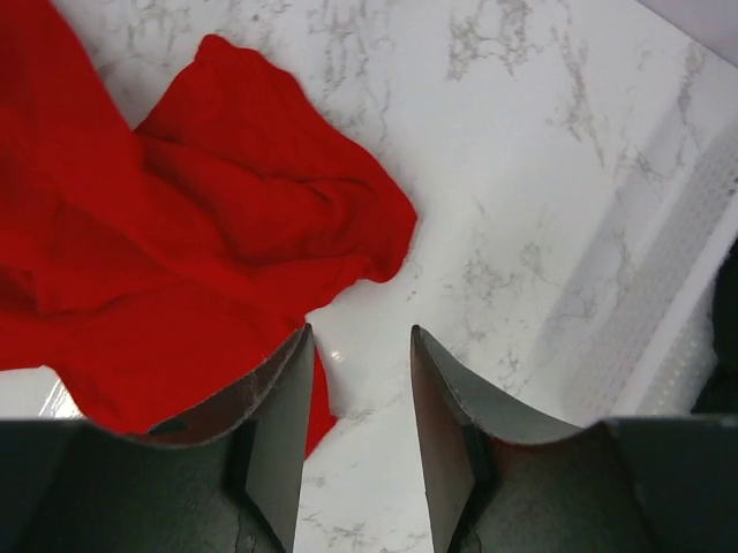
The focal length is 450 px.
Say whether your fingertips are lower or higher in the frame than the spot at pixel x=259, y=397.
higher
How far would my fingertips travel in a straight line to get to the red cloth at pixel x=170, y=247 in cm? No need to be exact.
18
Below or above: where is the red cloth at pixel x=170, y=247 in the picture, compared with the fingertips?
above
